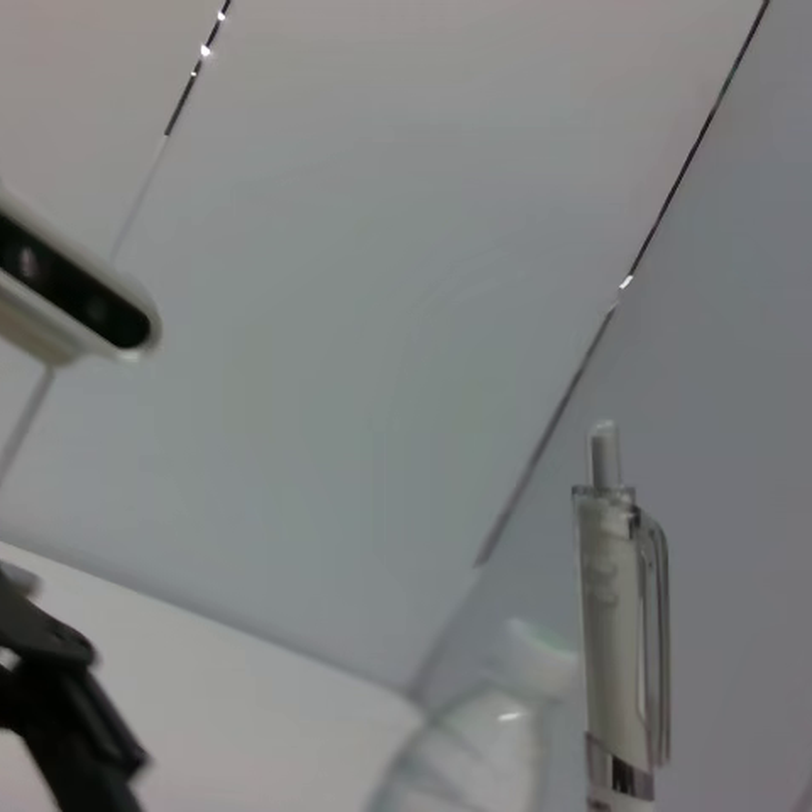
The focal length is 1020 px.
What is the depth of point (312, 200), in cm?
80.6
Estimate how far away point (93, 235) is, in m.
0.771
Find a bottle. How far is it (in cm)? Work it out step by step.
Pixel: (476, 760)
Opposite edges: (442, 713), (546, 777)
Size in the image = √((546 - 442)² + (777 - 713)²) = 122 px
True size ≈ 4.6 cm
Distance = focal length · true size / size in the image = 1020 · 4.6 / 122 = 38.5 cm
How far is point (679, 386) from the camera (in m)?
0.772
